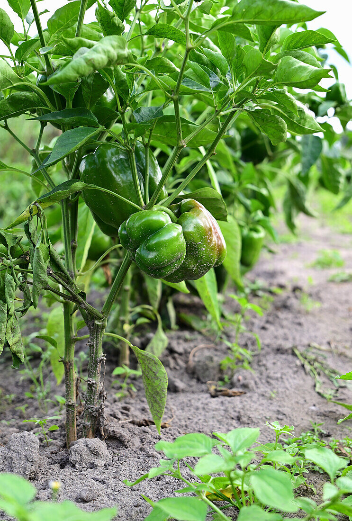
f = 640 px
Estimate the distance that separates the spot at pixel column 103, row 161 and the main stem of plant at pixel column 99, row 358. They're about 0.192 metres apart.
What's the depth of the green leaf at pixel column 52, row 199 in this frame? Around 0.549 metres.
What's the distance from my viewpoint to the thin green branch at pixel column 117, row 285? Roughly 0.617 metres.
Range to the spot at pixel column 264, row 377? Somewhere near 0.894 metres.
